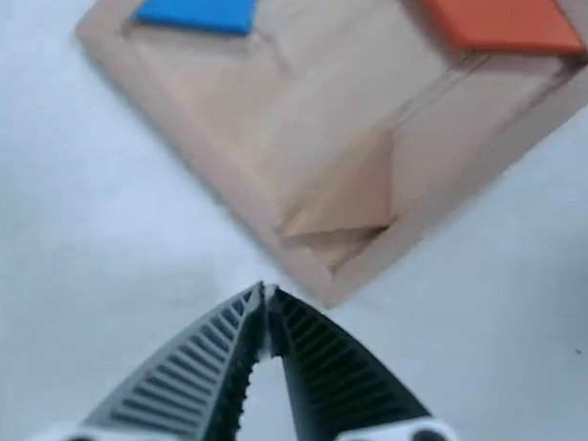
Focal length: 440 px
the point at (436, 350) camera depth: 160 mm
the point at (25, 152) z-depth: 136 mm
measured depth of the point at (25, 305): 154 mm
depth of the point at (366, 202): 138 mm
